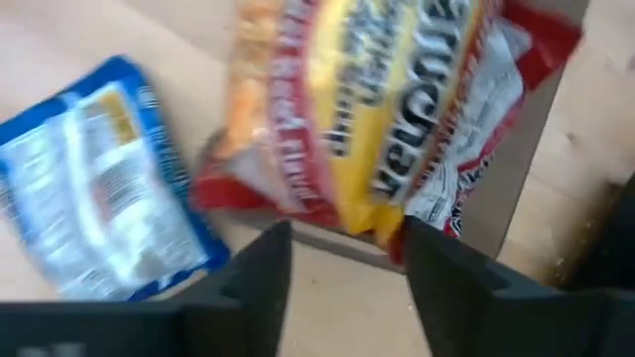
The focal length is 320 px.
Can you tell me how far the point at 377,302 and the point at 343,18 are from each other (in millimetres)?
187

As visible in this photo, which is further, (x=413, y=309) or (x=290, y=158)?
(x=413, y=309)

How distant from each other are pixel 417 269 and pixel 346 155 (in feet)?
0.125

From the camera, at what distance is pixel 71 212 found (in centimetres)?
19.3

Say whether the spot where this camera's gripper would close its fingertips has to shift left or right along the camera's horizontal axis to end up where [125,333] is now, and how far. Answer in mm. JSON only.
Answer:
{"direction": "left", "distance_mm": 32}

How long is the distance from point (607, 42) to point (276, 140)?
0.253m

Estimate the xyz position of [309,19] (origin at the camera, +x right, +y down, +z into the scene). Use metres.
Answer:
(-0.002, -0.041, 0.082)

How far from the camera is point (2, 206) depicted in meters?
0.206

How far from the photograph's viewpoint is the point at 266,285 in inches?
2.59

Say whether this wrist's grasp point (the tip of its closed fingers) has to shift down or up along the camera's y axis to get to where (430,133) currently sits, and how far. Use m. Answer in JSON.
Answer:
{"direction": "up", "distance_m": 0.031}

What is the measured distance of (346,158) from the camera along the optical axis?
0.274 feet

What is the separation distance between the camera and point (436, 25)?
81 millimetres

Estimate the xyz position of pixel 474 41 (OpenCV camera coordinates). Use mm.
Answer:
(43, -38, 88)

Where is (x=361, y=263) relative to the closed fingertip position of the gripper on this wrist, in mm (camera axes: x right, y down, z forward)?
(19, 38, 106)

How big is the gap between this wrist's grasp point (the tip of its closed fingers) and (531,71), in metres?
0.099

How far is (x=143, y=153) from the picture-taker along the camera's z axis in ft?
0.644

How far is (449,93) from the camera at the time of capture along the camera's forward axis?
0.279ft

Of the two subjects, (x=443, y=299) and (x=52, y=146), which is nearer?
(x=443, y=299)

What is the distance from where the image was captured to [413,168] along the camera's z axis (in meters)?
0.087

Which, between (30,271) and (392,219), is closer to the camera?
(392,219)

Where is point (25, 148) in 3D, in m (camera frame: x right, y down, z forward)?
(-0.184, -0.020, 0.201)

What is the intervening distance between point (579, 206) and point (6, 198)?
379mm

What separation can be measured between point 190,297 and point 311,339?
0.600 feet

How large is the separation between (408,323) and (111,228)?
0.199 meters

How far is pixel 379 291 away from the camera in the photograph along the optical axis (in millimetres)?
216
